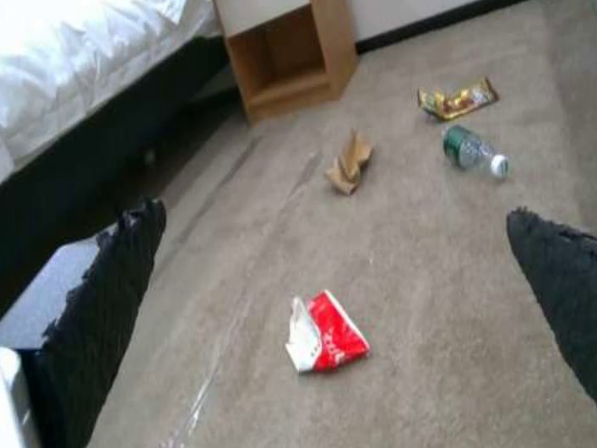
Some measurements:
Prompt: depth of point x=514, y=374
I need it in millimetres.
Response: I'd say 525 millimetres.

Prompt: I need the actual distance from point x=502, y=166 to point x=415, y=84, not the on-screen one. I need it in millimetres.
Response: Straight line: 614 millimetres.

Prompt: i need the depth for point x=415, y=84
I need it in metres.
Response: 1.34 metres, roughly.

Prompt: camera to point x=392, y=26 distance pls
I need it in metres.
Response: I'd estimate 1.71 metres.

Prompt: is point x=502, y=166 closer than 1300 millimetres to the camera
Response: yes

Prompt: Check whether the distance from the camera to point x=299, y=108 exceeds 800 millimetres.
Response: yes

